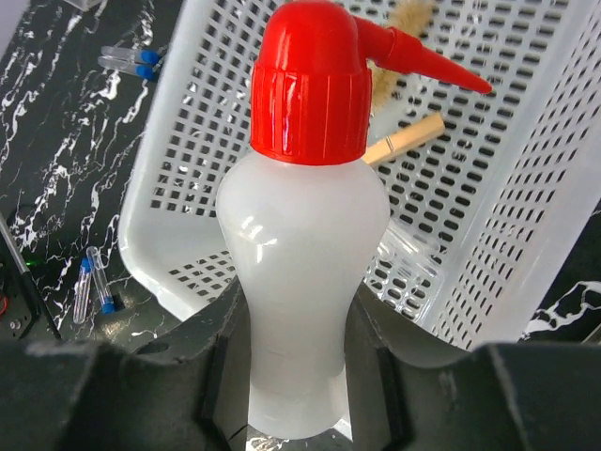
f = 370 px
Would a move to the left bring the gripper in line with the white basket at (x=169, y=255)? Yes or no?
yes
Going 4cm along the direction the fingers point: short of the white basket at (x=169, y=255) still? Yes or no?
yes
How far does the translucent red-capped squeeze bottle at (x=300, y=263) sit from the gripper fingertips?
2.2in
